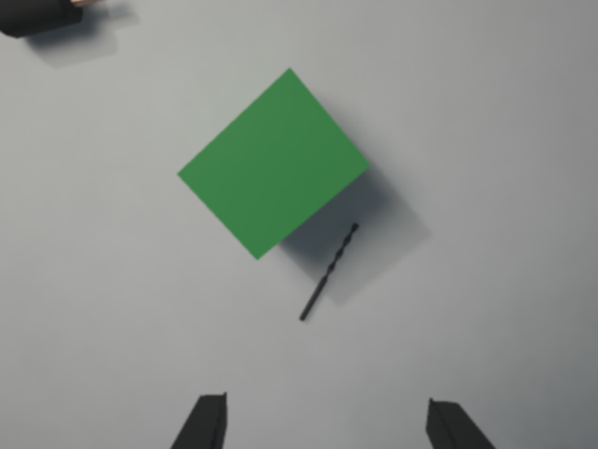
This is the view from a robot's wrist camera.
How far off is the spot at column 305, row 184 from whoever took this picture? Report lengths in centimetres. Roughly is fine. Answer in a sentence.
The range from the camera to the spot at column 305, row 184 is 18cm.

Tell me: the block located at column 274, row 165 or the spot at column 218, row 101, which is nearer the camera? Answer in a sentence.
Of the block located at column 274, row 165 and the spot at column 218, row 101, the lower depth value goes to the block located at column 274, row 165.

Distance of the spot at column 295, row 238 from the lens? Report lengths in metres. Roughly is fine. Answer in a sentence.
The spot at column 295, row 238 lies at roughly 0.23m from the camera.

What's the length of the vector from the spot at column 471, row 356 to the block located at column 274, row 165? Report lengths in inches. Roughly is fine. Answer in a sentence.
The 3D distance between the spot at column 471, row 356 and the block located at column 274, row 165 comes to 6in.

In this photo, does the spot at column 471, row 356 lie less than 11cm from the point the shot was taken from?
no

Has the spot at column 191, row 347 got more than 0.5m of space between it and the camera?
no

